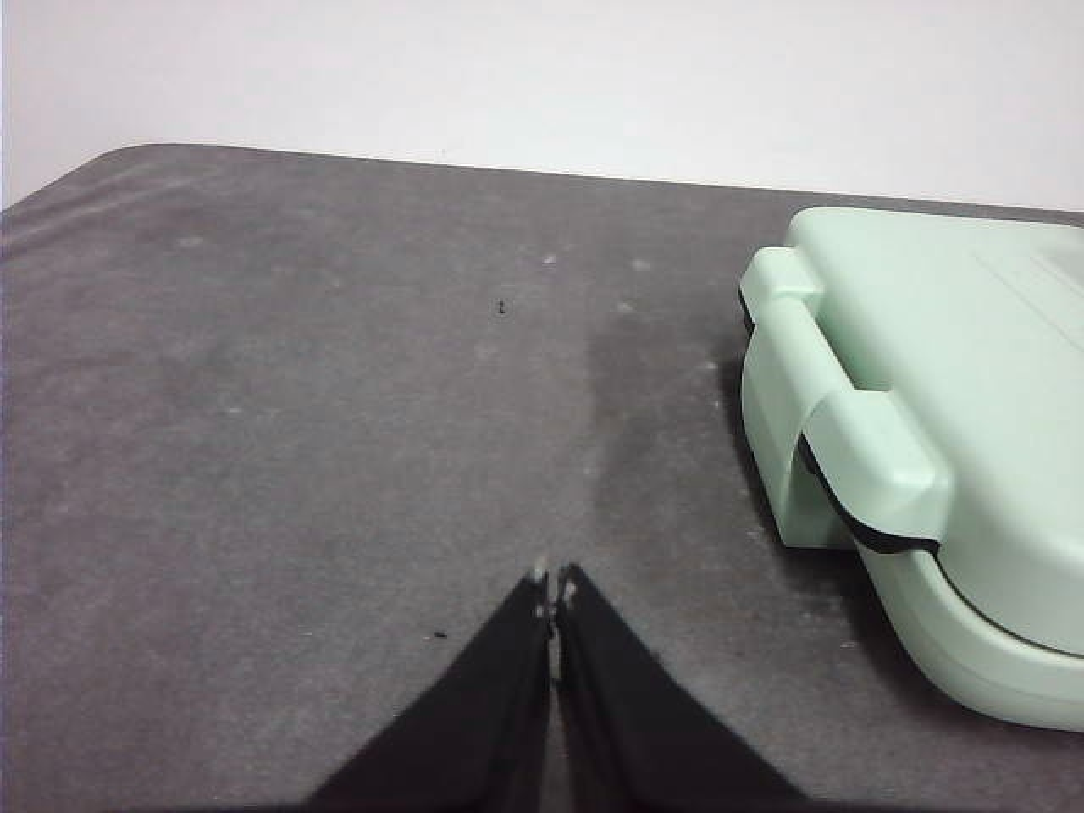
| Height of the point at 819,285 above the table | 7.9 centimetres |
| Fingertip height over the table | 11.2 centimetres |
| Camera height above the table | 20.5 centimetres |
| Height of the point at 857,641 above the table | 0.0 centimetres |
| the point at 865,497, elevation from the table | 6.9 centimetres |
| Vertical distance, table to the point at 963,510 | 7.6 centimetres |
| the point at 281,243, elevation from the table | 0.0 centimetres |
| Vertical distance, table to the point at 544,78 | 7.7 centimetres |
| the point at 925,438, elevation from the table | 8.1 centimetres |
